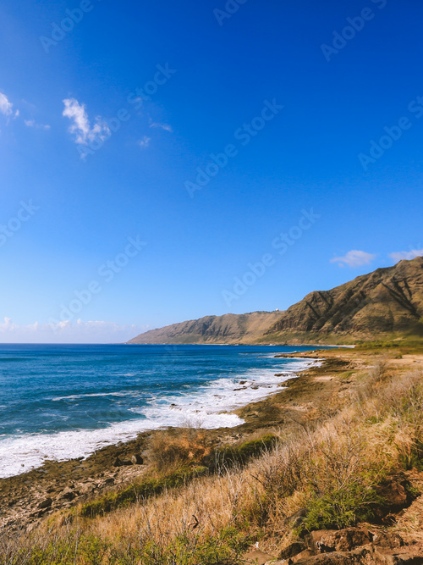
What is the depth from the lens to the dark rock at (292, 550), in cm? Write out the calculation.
Edge pixels: (279, 558), (304, 542)
True span across the view ~ 37.9 cm
Span in pixels = sqrt((304 - 279)**2 + (558 - 542)**2) = 30 px
Focal length ~ 300 px
Depth = focal length * true span / span in pixels = 300 * 37.9 / 30 = 379.0 cm
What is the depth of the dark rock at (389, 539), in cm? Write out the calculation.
Edge pixels: (371, 537), (403, 542)
True span across the view ~ 39.5 cm
Span in pixels = sqrt((403 - 371)**2 + (542 - 537)**2) = 32 px
Depth = focal length * true span / span in pixels = 300 * 39.5 / 32 = 370.3 cm
